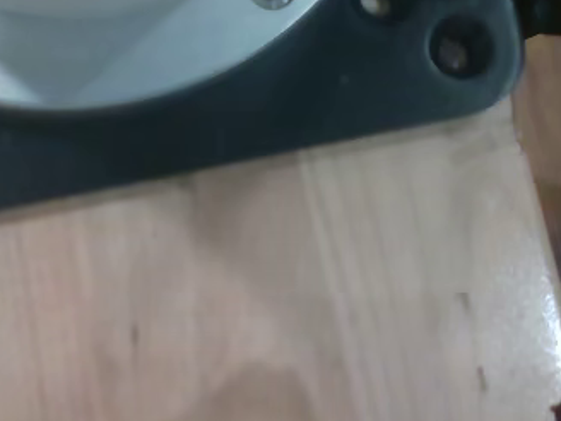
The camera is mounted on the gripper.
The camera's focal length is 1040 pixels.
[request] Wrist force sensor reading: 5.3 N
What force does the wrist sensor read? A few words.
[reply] 5.3 N
[request] Estimate depth: the bare wooden tabletop at (x=233, y=310). (Unit: inches) Format: JSON
[reply] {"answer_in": 7.3}
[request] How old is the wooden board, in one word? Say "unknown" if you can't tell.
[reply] Unknown
[request] What is the depth value of the surface at (x=346, y=171)? (Unit: inches) Format: JSON
[reply] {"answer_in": 7.4}
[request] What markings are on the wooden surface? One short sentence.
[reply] It has faint grain lines and a few small dark marks.
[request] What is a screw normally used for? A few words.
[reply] Fastening parts together
